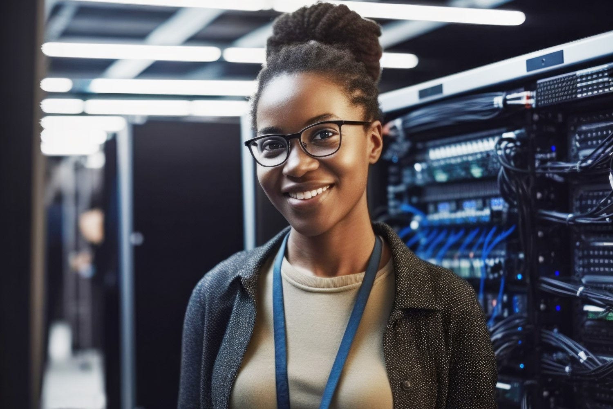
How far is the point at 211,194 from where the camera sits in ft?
8.18

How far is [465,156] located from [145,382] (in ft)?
5.20

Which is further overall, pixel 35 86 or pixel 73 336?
pixel 73 336

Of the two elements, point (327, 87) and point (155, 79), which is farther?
point (155, 79)

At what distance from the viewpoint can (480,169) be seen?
187cm

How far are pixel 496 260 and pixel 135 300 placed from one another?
4.88 ft

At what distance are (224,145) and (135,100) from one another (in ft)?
20.3

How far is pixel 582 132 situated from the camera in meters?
1.58

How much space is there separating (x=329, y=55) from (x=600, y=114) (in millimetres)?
728

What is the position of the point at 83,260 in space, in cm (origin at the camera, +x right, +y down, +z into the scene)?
(-294, 74, 830)

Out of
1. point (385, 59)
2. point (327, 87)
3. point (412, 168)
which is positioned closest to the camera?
point (327, 87)

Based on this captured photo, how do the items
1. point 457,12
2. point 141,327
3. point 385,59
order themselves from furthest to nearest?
1. point 385,59
2. point 457,12
3. point 141,327

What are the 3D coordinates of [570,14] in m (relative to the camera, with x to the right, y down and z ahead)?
(2.53, -1.82, 6.05)

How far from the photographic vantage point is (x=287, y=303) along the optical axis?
4.22ft

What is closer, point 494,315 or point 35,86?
point 35,86

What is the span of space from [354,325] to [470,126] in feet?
3.11

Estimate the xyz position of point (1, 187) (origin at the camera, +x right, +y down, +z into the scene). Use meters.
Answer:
(-0.18, -0.01, 0.37)

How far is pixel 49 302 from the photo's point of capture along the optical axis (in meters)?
7.88

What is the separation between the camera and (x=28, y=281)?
0.38m

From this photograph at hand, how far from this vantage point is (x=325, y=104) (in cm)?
122

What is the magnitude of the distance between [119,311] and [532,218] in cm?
198

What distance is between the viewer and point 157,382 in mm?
2592

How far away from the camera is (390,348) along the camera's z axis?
115 cm
